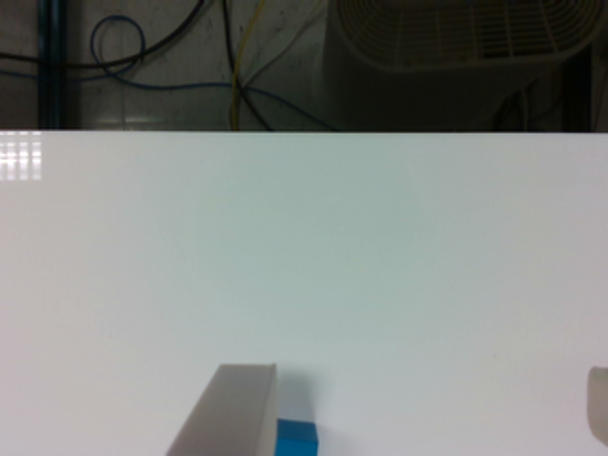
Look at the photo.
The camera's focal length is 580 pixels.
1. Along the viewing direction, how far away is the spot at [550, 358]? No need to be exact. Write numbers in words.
thirty-three centimetres
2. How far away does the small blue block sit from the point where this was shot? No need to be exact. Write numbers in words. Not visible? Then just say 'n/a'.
thirty-one centimetres
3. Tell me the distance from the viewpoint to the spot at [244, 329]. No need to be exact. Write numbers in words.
thirty-three centimetres
